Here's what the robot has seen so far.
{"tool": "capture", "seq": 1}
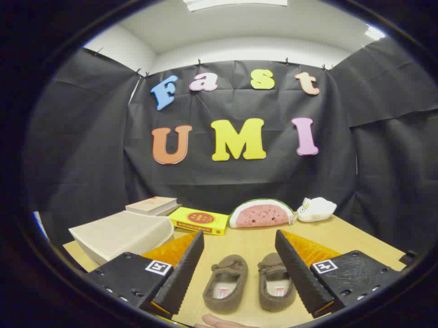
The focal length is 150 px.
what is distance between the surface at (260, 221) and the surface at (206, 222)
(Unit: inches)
Roughly 9.4 in.

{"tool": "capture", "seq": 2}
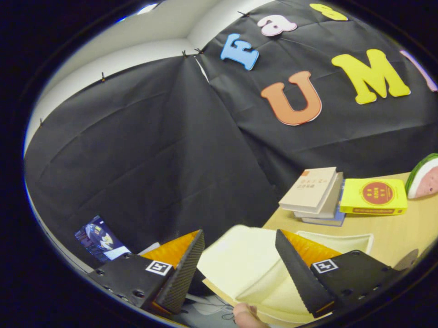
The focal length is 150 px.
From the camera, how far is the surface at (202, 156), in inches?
Roughly 35.3 in.

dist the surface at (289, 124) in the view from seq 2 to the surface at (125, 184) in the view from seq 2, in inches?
Roughly 40.4 in.

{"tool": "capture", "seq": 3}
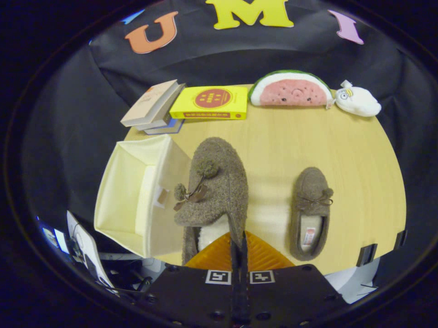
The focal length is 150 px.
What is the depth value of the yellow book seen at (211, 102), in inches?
Roughly 18.8 in.

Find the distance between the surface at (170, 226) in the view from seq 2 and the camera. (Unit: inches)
Roughly 30.2 in.

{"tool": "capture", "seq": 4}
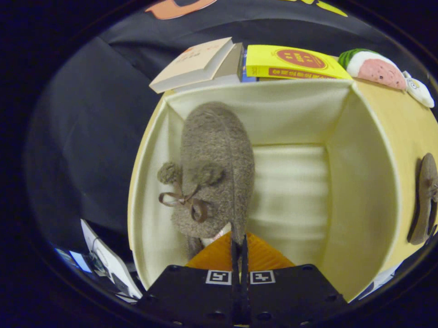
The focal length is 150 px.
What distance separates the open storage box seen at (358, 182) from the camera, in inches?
Roughly 3.6 in.

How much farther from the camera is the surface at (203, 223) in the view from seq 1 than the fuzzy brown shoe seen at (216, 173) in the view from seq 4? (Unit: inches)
18.4 in.

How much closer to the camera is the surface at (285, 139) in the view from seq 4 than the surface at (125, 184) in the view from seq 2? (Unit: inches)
19.5 in.

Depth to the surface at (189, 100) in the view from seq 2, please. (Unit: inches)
Roughly 36.3 in.

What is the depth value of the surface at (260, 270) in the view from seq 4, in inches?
Roughly 2.6 in.

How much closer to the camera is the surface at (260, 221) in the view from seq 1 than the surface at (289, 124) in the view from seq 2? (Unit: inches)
7.4 in.

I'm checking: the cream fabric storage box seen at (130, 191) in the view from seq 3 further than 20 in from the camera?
No.

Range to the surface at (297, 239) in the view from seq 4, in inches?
Roughly 6.6 in.

